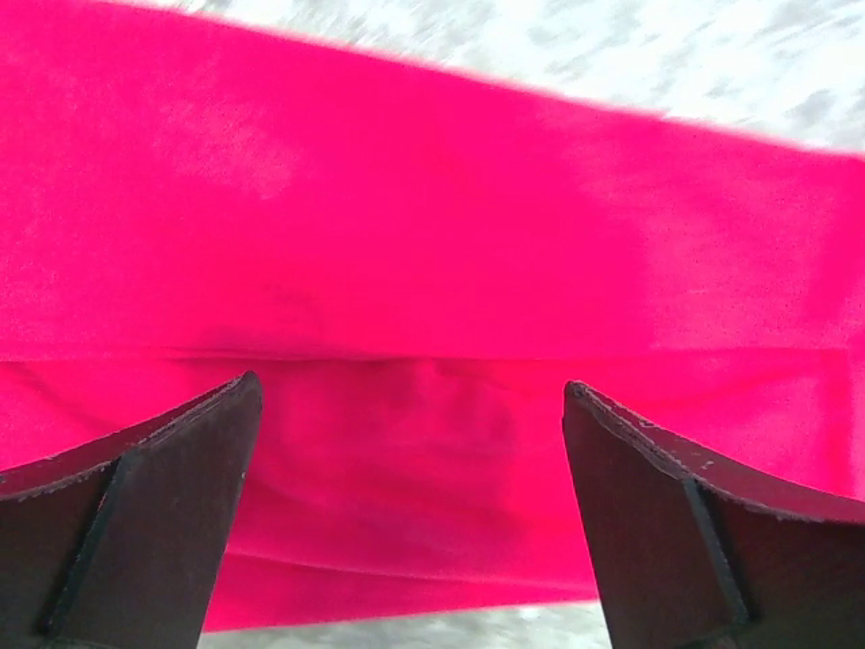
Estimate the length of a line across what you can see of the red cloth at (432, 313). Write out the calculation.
Actual size ~ 20.4 cm
Edges: (432, 72), (432, 609)
Apparent size = 609 - 72 = 537 px
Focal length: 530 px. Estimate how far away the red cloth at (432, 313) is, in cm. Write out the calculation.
Distance from the camera = focal length * actual size / apparent size = 530 * 20.4 / 537 = 20.1 cm
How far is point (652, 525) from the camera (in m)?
0.089
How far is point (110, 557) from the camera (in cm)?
8.1
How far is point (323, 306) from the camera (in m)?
0.175
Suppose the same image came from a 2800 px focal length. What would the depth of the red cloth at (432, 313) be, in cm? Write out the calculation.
Distance from the camera = focal length * actual size / apparent size = 2800 * 20.4 / 537 = 106.4 cm
